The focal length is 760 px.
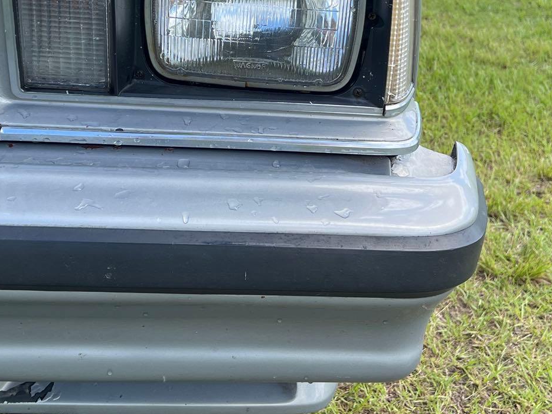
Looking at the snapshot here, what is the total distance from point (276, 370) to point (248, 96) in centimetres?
43

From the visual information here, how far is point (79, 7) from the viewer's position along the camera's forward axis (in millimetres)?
1120

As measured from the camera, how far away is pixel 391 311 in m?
1.18

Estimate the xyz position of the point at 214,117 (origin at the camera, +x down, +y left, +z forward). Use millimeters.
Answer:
(-143, 98, 1200)

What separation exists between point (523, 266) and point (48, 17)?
1.75 m

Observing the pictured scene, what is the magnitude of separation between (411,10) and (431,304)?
47 cm

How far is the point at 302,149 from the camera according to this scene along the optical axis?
1.19 meters

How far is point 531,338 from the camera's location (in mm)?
2154

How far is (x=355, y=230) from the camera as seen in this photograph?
1.10 meters

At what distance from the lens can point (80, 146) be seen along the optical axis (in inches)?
45.7

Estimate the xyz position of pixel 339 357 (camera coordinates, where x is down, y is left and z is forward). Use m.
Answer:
(0.23, -0.10, 1.22)

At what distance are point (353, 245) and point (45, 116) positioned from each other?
0.51m

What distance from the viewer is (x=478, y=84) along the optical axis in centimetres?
374

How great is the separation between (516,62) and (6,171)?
3.52 metres

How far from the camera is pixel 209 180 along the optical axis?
1.12 m

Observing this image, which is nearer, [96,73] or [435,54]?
[96,73]

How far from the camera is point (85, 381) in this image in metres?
1.20

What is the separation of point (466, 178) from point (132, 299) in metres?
0.56

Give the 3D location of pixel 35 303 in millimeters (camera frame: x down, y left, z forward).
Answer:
(137, 345, 1096)

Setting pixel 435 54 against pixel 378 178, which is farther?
pixel 435 54
